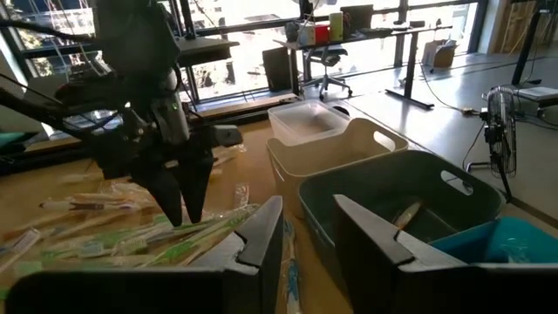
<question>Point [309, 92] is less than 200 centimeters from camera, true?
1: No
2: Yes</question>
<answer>1</answer>
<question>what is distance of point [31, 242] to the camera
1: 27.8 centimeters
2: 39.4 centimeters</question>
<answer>2</answer>
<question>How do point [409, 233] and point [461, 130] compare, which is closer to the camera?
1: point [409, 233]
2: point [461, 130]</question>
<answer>1</answer>
